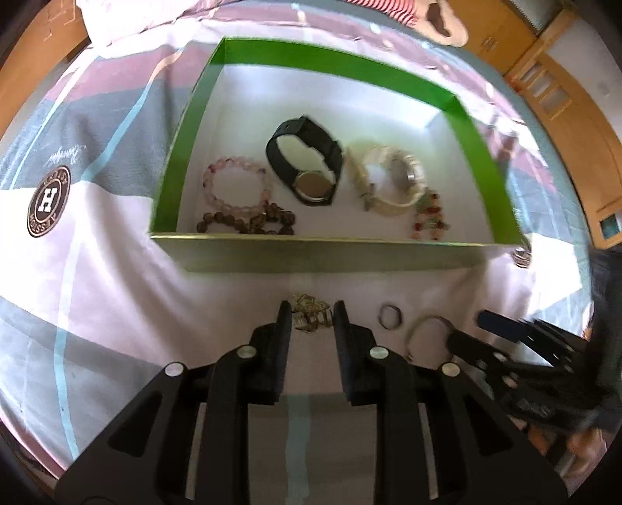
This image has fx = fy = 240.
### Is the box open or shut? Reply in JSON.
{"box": "open"}

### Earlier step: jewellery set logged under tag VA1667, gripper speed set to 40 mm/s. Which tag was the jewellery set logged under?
The jewellery set was logged under tag VA1667.

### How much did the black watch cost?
Can't tell from the photo.

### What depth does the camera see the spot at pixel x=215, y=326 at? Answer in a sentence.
The spot at pixel x=215, y=326 sits about 14.9 cm away.

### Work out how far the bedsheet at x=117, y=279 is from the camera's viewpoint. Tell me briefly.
About 13.6 cm from the camera.

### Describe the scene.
A shallow box with green sides sits on a patterned sheet, holding watches and beaded bracelets. A few small pieces of jewellery, including a ring, lie on the sheet in front of it. Black gripper jaws reach in from the bottom, and another black gripper is at the right.

